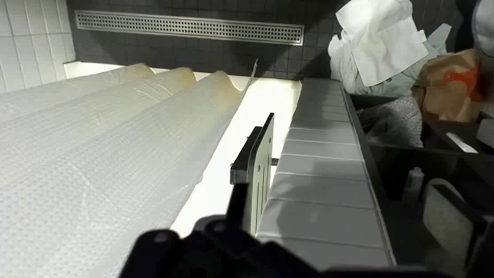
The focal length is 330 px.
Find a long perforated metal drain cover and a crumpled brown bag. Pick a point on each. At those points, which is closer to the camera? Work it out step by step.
Long perforated metal drain cover: at (189, 28), depth ≈ 129.4 cm
Crumpled brown bag: at (451, 90), depth ≈ 97.0 cm
Depths: 97.0 < 129.4
Answer: crumpled brown bag
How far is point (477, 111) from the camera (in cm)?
99.7
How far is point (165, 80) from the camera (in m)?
1.099
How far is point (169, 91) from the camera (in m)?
1.060
